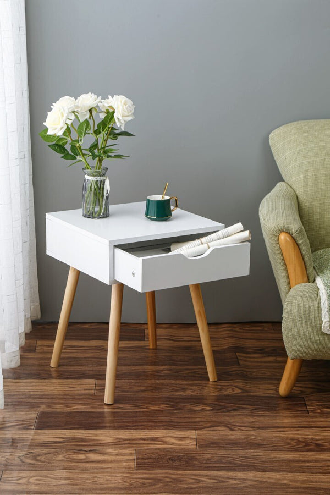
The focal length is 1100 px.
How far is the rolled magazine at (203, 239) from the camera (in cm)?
323.6
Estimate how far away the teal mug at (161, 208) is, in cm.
331.1
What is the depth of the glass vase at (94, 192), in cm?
330.2
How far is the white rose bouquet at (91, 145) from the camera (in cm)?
325.8
